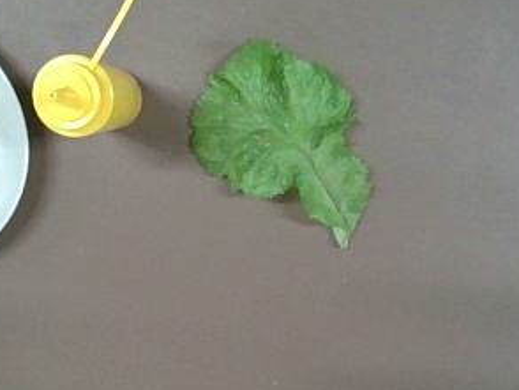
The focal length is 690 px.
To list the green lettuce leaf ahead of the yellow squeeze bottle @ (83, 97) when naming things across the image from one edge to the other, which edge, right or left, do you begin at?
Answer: Right.
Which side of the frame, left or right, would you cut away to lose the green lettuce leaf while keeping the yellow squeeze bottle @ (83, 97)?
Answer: Right.
